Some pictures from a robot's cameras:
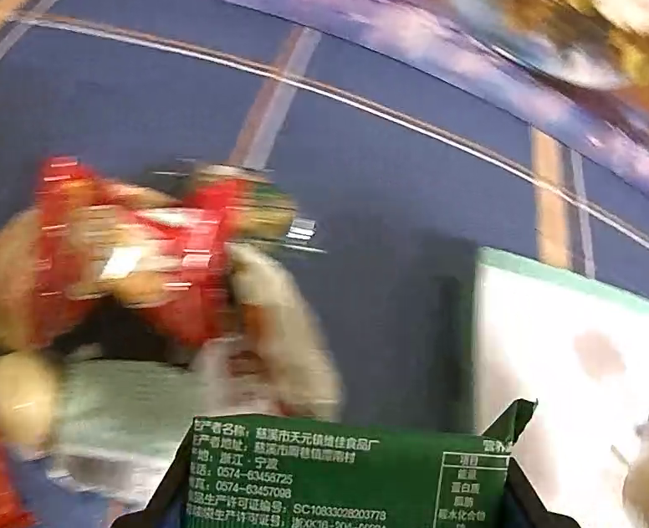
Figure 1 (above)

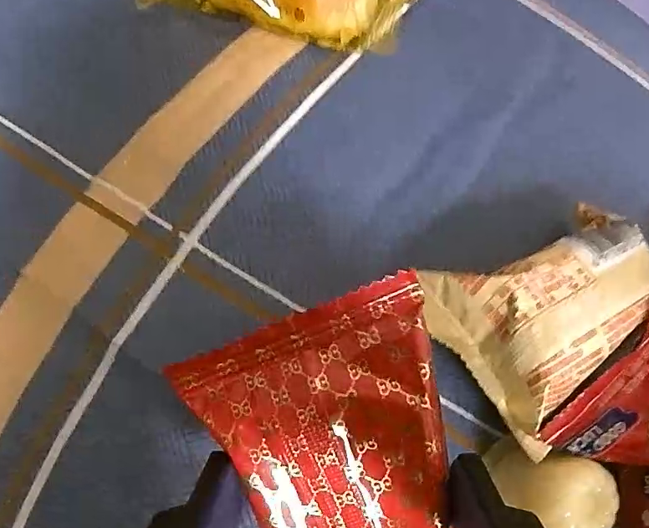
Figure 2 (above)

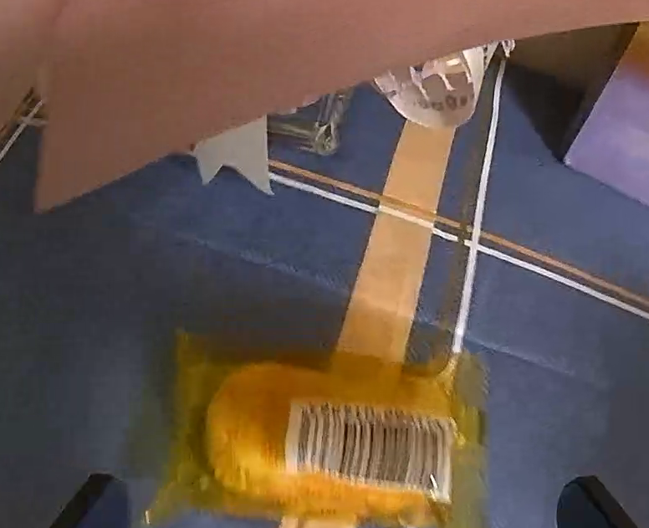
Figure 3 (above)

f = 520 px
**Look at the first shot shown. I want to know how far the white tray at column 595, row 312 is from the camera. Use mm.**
about 303 mm

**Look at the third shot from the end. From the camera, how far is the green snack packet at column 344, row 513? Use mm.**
about 91 mm

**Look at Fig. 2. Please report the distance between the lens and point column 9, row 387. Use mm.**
about 140 mm

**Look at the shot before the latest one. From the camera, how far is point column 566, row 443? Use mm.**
about 127 mm

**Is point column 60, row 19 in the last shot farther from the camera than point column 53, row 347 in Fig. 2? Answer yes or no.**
no

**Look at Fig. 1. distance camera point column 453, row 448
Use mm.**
about 96 mm

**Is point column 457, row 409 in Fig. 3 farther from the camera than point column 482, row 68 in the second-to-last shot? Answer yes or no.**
no

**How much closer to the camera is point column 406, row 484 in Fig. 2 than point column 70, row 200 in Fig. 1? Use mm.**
71 mm

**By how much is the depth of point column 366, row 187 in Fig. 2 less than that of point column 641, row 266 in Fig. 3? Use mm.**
49 mm

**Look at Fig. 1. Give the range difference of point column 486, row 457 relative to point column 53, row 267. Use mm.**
about -79 mm

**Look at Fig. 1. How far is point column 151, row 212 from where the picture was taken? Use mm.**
about 174 mm

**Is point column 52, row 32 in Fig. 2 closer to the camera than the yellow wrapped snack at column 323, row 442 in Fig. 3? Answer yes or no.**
no

